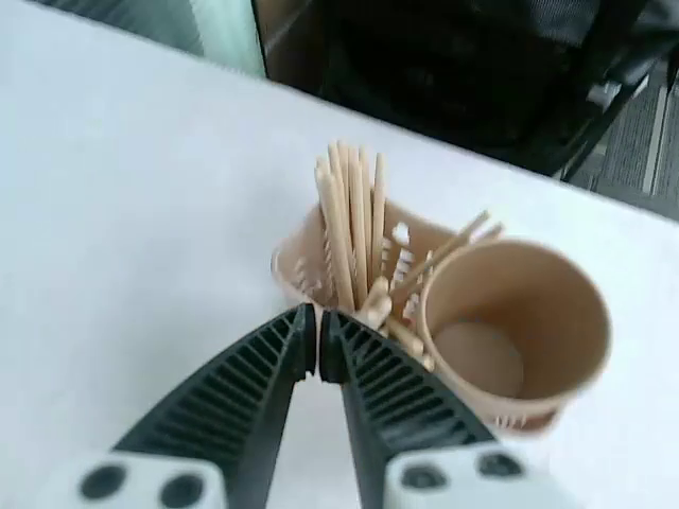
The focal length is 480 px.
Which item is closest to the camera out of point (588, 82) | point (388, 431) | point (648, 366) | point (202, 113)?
point (388, 431)

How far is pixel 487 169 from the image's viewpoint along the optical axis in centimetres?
45.7

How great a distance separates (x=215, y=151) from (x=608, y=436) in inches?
16.00

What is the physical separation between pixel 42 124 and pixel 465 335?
447mm

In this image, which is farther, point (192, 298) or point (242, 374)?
point (192, 298)

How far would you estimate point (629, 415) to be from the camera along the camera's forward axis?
35.2 centimetres

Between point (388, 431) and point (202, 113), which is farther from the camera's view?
point (202, 113)

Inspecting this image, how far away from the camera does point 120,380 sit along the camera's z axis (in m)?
0.36

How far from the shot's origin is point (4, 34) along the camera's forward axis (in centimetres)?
53.1

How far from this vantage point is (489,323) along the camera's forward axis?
0.36 metres

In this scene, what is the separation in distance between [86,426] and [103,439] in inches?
0.65

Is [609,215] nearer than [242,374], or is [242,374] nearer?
[242,374]

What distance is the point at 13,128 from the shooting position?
0.47 metres

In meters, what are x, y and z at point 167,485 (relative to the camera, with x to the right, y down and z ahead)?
(-0.028, 0.034, 0.072)

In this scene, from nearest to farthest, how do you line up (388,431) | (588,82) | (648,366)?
1. (388,431)
2. (648,366)
3. (588,82)

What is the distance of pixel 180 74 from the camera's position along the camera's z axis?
50.3cm

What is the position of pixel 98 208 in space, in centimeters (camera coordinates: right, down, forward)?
(-22.6, -4.2, 42.9)

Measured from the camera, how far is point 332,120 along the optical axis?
0.48 metres

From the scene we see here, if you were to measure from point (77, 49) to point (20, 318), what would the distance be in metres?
0.31

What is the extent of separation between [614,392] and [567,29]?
45.7 centimetres

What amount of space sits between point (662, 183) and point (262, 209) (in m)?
1.29

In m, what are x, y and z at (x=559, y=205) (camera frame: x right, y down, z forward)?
(0.188, -0.045, 0.432)

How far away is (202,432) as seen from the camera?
87 millimetres
